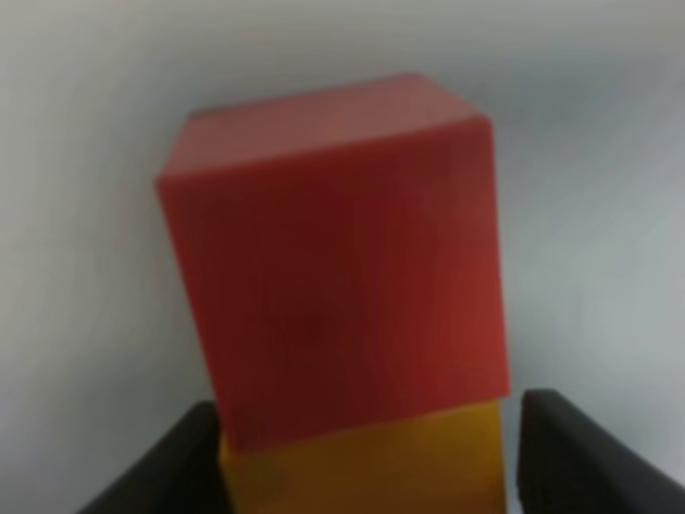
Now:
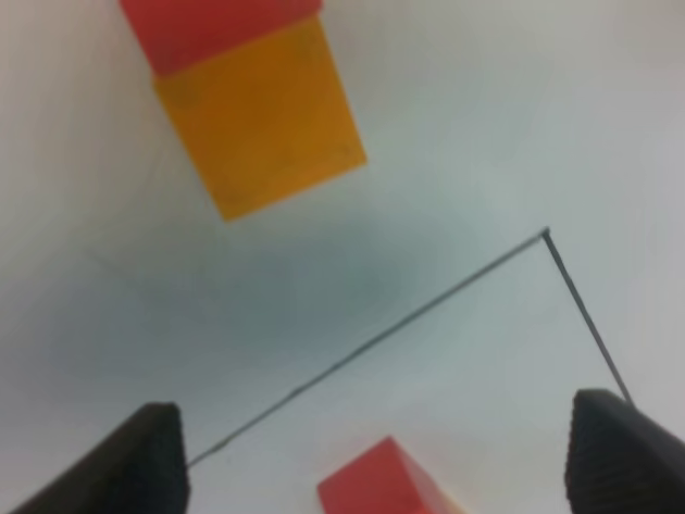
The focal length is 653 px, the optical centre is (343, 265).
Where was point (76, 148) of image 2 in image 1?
[103, 430]
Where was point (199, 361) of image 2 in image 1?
out of view
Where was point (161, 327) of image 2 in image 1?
out of view
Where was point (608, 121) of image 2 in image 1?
out of view
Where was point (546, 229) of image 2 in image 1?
out of view
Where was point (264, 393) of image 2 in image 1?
out of view
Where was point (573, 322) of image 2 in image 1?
out of view
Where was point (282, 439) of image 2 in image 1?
out of view
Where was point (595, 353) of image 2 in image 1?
out of view
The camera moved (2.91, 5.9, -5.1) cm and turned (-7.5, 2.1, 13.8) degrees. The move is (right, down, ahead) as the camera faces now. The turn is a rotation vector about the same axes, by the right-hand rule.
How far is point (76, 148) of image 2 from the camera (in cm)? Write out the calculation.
Same point in image 1: (103, 430)
Lens distortion: small
Without the rotation = (103, 430) rotated by (7.5, -2.1, -13.8) degrees = (119, 398)
Shift in y = 398 − 148 = 250 px
Pixels from centre = 398 − 265 = 133 px
Depth = (focal length × move down − pixels from centre × move ahead) / shift = (653 × 5.9 − 133 × (-5.1)) / 250 = (3852.7 − (-678.3)) / 250 = 4531 / 250 = 18.1 cm
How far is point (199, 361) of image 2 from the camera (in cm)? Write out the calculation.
Same point in image 1: out of view, so can't triangulate
Depth ≈ 23.2 cm
